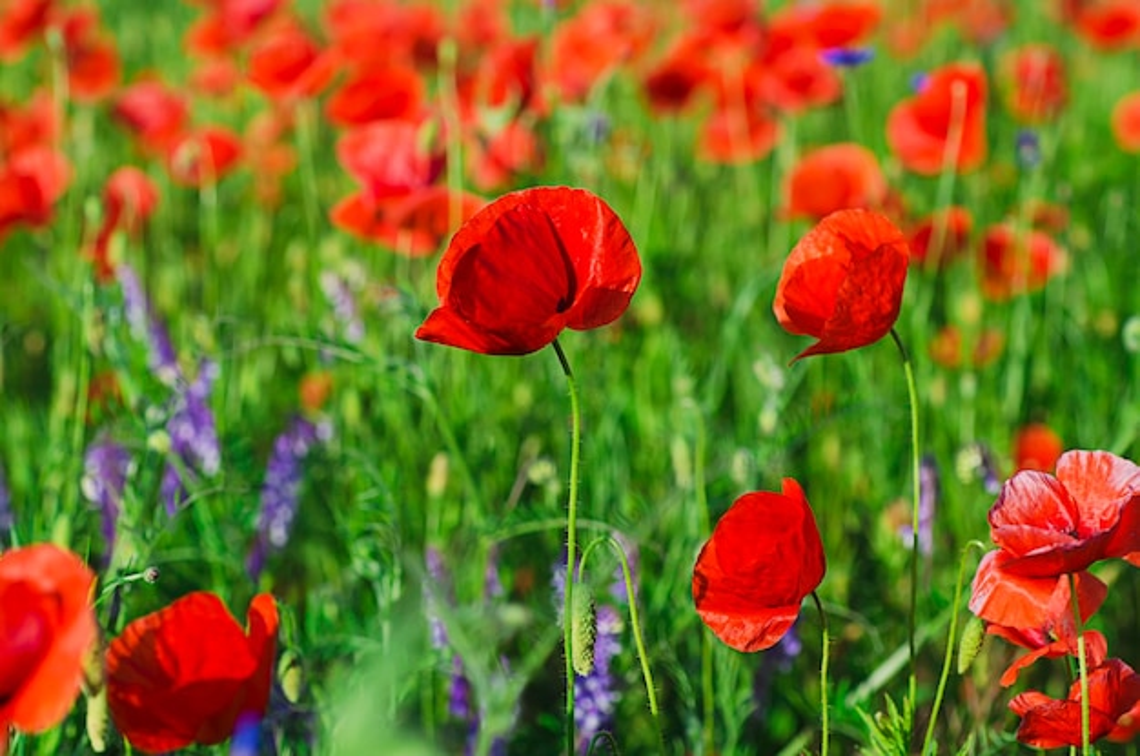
1. Less than 100 centimetres from the camera: is that where the poppy stem at (x=913, y=510) is?
Yes
2. Please verify whether the lens is less than 40 centimetres from the purple wildflower at (x=283, y=489).
No
3. Distance from camera to the spot at pixel (x=911, y=143) minus distance to the spot at pixel (x=213, y=647): what is it? No need to be exact.
Close to 57 centimetres.
4. Depth check: is the spot at pixel (x=995, y=419) in front of the red poppy flower at (x=532, y=272) from the camera's point of view?
No
5. Work out how far the green seed pod at (x=583, y=629) is from the camera's viewpoint. No need to be exact.
It's roughly 59 centimetres from the lens.
6. How far does the camera sit from the spot at pixel (x=842, y=263)? No need to be exact.
Estimated at 61 centimetres.
7. Determine the distance from the red poppy flower at (x=532, y=272) to the purple wildflower at (x=283, y=489). No need to be exact.
They're about 31 centimetres apart.
